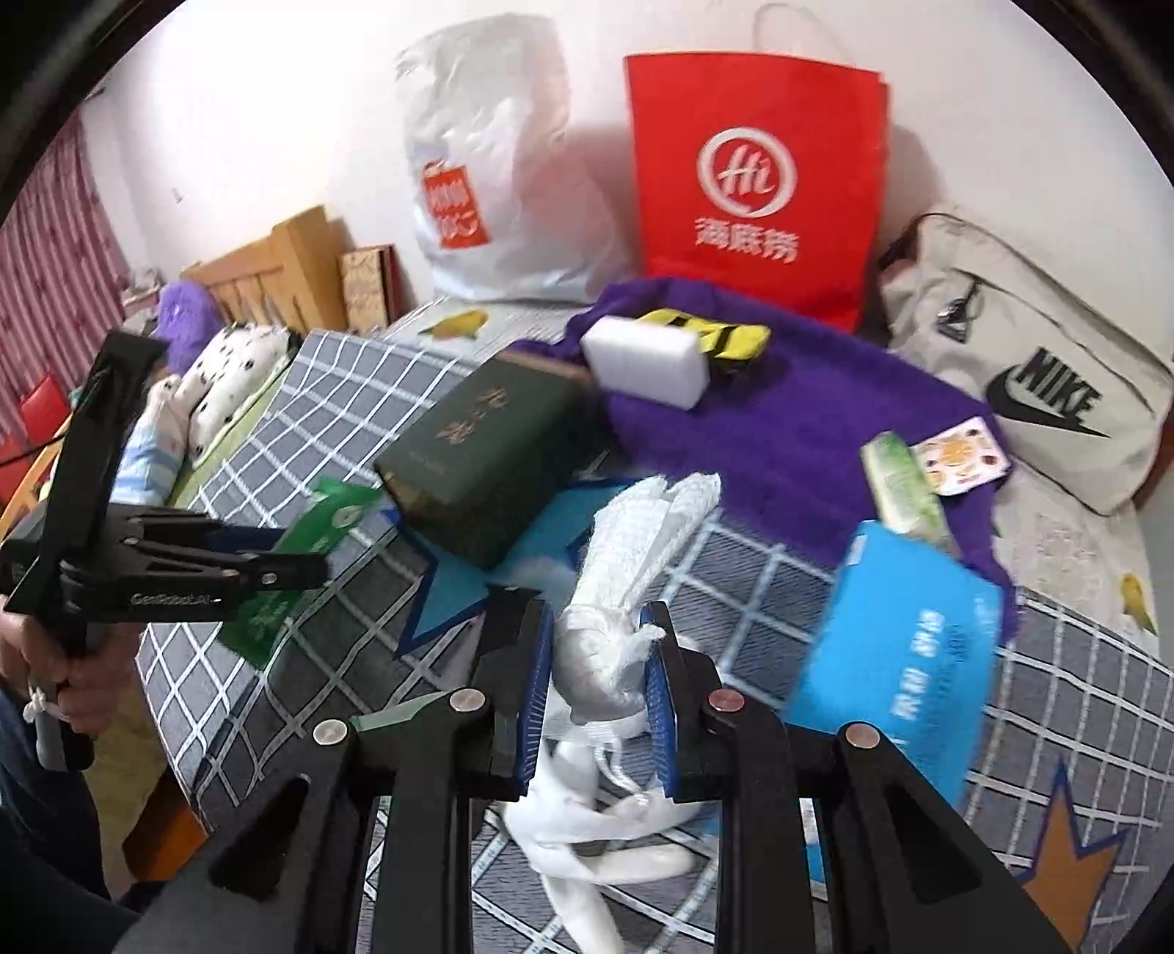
Operator: Panning which way, right or left, would bring the grey bag seen at (947, 326) through the centre of the view before it exits?
Robot: right
Operator: Suppose two copies of the grey bag seen at (947, 326) slid sideways at the same speed in opposite directions. Which way, right or left, is the one that exits the photo first going?
Robot: right
